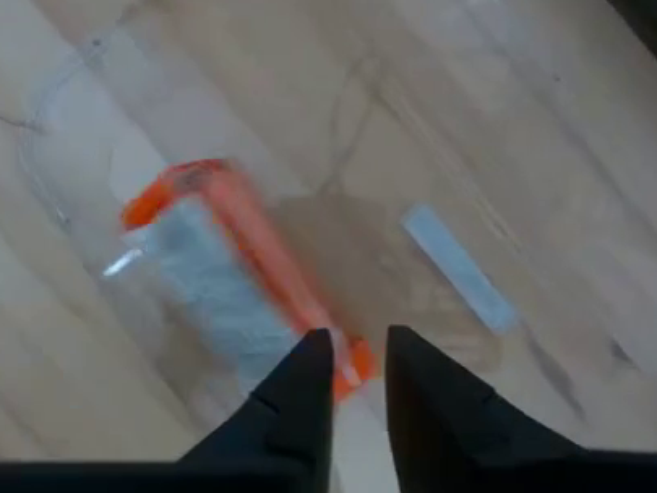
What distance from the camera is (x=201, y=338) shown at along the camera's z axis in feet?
0.520

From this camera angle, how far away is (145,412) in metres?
0.159

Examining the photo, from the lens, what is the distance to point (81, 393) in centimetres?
15.9

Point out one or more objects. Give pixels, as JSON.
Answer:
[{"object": "orange candy", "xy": [226, 265]}]

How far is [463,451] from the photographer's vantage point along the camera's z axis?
6.2 centimetres

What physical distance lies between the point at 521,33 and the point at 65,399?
0.178m

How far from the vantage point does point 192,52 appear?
6.17 inches

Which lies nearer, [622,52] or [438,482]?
[438,482]

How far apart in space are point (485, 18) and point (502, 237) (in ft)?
0.212

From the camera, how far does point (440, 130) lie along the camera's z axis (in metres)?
0.159

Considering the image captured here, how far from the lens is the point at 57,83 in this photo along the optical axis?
0.513 feet

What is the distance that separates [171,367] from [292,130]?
0.081 meters

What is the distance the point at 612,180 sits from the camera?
0.529ft

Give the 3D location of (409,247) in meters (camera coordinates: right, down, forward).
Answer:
(0.024, 0.000, 0.160)

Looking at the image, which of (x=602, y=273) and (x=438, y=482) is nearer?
(x=438, y=482)

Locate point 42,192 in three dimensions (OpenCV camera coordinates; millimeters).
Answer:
(-88, -17, 157)

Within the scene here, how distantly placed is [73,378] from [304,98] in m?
0.112
